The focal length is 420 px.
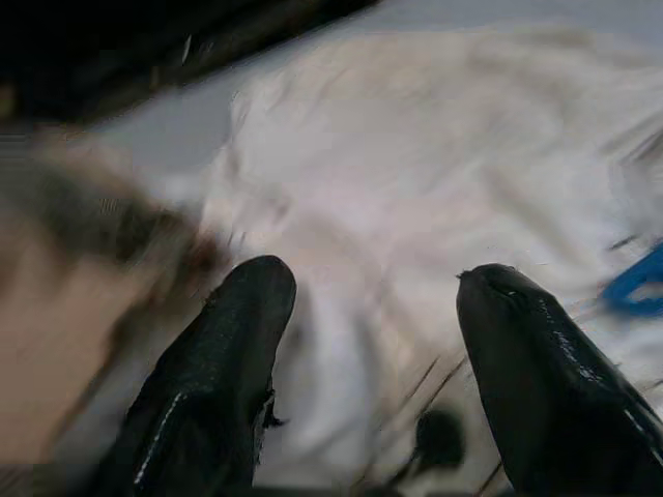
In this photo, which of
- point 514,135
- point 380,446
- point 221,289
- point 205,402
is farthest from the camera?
point 514,135

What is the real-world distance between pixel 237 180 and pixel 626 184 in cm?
25.4

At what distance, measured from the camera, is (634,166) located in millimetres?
211

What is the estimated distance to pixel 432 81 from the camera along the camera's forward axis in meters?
0.373

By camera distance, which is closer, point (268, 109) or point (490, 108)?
point (490, 108)

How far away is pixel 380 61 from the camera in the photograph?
43.3 cm

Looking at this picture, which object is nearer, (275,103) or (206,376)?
(206,376)

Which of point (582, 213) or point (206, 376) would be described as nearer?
point (206, 376)

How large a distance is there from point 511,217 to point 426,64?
251mm

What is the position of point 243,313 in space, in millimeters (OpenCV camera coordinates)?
(-16, 11, 74)

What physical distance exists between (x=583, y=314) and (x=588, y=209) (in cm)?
5.8

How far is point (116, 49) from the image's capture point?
0.874 m

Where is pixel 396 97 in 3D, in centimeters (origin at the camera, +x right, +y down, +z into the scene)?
(5.5, -13.2, 37.1)

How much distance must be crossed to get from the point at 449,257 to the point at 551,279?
0.044 metres

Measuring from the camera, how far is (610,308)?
0.165 meters

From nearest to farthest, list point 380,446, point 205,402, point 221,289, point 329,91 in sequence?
point 205,402, point 221,289, point 380,446, point 329,91

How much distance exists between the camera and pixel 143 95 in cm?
89.1

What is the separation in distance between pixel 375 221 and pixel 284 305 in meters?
0.142

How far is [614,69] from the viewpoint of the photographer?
30.3cm

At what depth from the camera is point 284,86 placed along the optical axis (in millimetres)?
462

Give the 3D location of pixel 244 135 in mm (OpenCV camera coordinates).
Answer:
(-86, -110, 411)

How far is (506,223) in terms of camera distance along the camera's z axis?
0.673 feet

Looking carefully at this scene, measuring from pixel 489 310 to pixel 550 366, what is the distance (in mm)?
22
